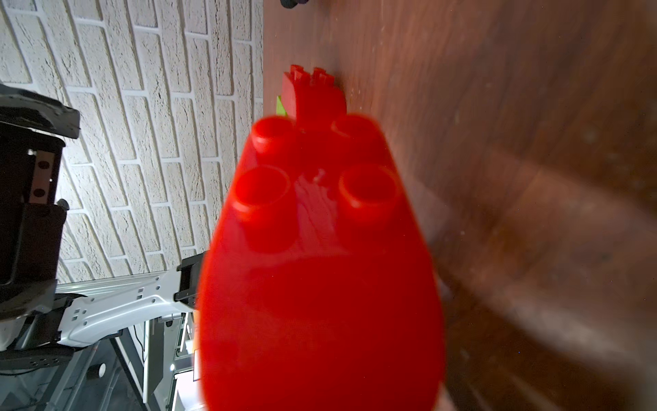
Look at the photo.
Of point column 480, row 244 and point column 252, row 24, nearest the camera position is point column 480, row 244.
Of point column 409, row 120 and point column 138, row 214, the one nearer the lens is point column 409, row 120.
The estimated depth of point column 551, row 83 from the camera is 0.047 m.
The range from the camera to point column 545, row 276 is 0.050 m.
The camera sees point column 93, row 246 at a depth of 0.613 m.
